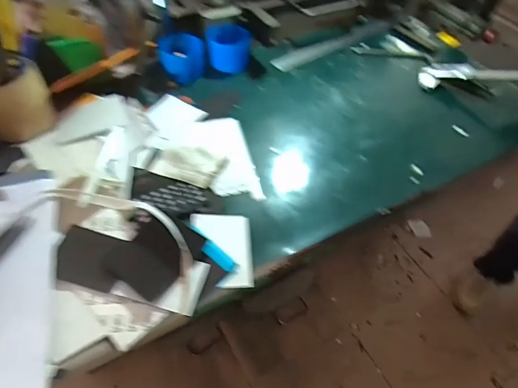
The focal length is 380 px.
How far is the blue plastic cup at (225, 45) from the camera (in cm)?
63.7
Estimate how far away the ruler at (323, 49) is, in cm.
71.4
